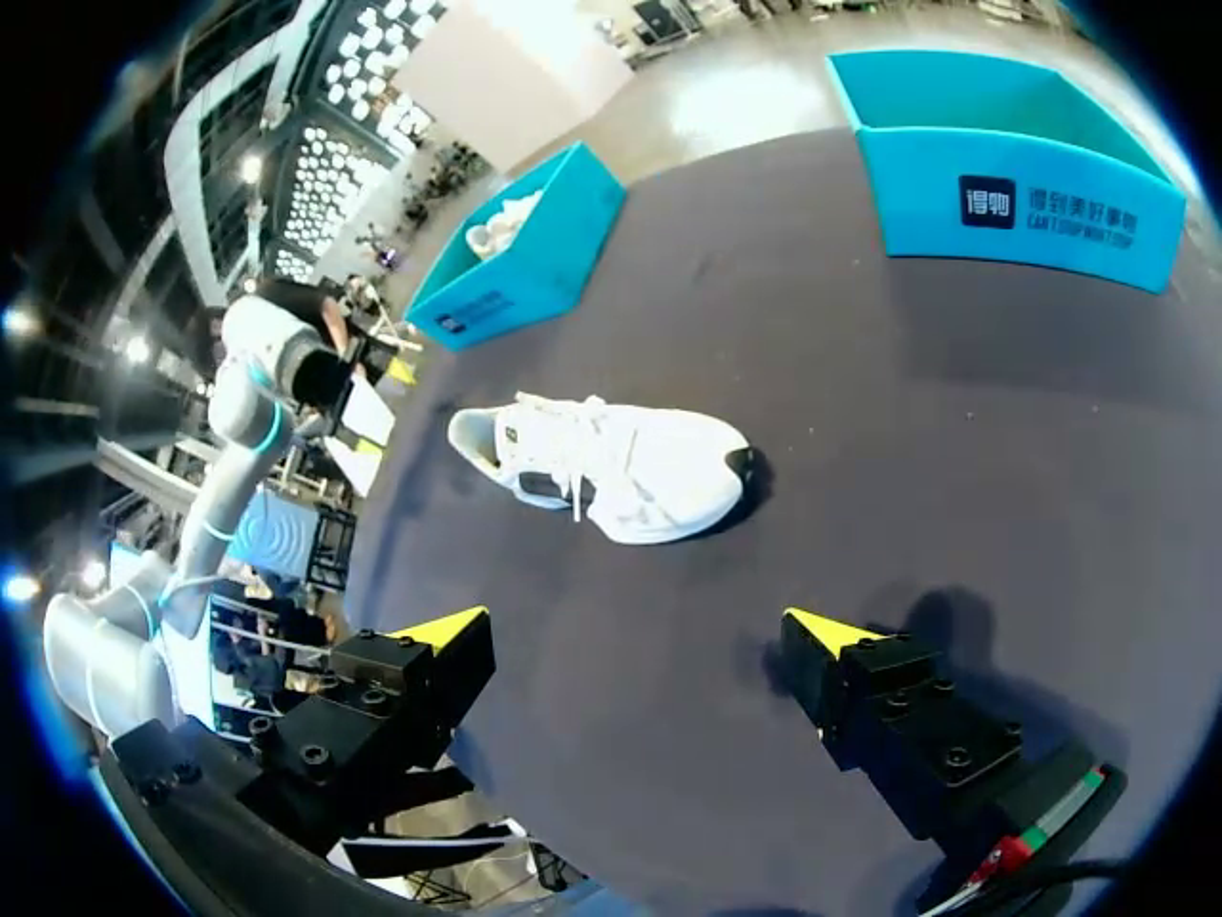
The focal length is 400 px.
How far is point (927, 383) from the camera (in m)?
0.25
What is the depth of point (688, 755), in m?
0.25
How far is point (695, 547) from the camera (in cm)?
31.5
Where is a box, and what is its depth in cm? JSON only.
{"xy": [472, 300], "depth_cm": 55.4}
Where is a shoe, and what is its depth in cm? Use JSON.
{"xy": [655, 476], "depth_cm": 28.2}
